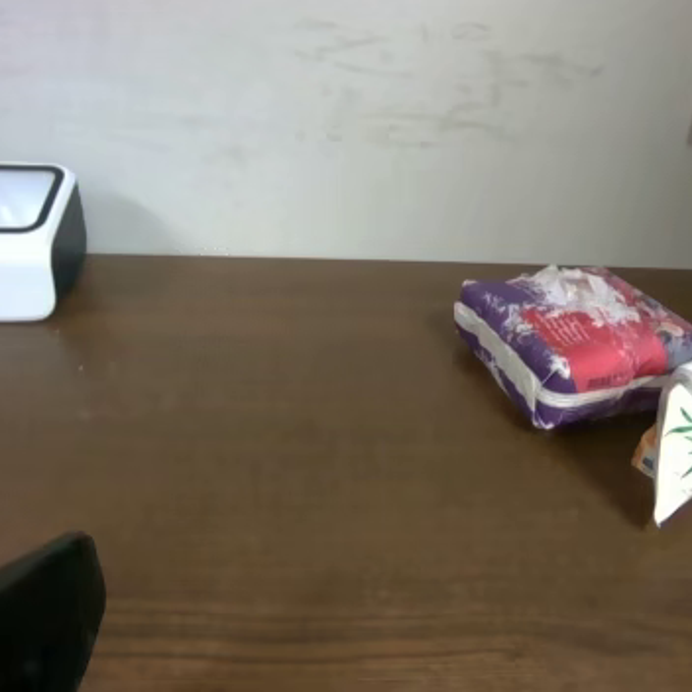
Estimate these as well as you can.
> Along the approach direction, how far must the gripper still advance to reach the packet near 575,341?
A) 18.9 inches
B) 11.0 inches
B
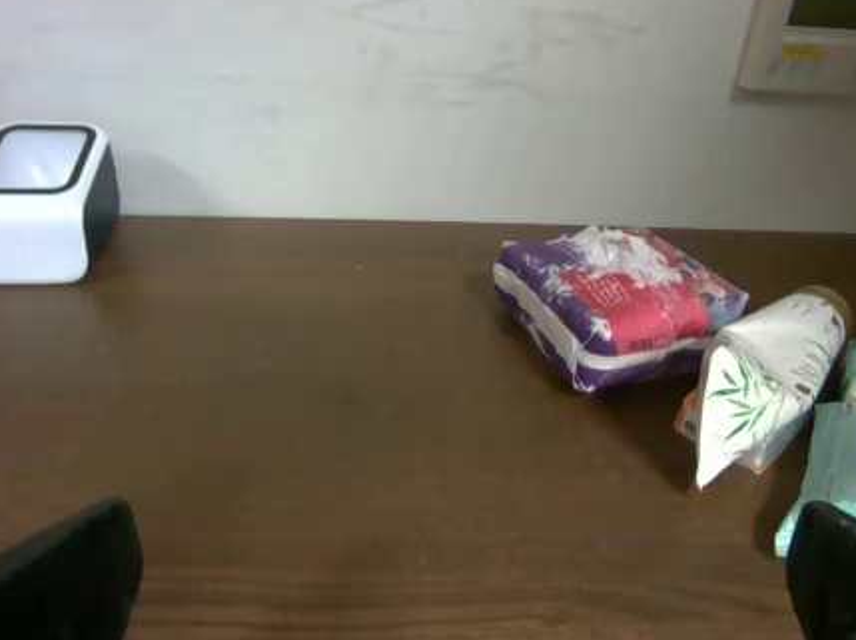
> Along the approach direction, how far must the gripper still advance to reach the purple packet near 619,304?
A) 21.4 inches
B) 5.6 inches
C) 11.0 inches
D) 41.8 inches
C
